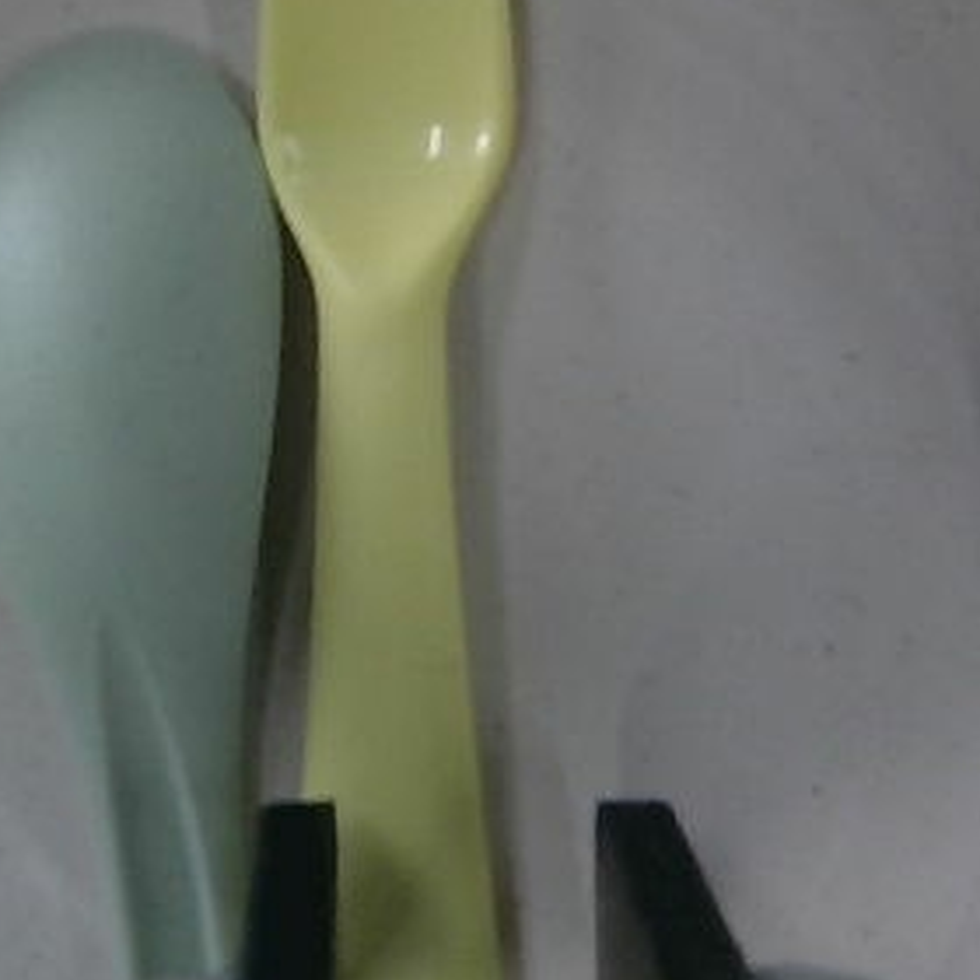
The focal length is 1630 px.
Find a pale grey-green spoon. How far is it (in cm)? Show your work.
Pixel: (110, 355)
Endpoints: (106, 33), (106, 817)
Size in pixels = 817 − 33 = 784 px
True size ≈ 8.0 cm
Depth = focal length × true size / size in pixels = 1630 × 8.0 / 784 = 16.6 cm
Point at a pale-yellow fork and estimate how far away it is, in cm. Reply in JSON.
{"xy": [390, 145], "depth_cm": 16.4}
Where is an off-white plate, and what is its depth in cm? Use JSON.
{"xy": [967, 355], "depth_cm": 15.9}
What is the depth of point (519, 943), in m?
0.163
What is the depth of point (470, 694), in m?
0.166
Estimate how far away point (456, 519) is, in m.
0.165
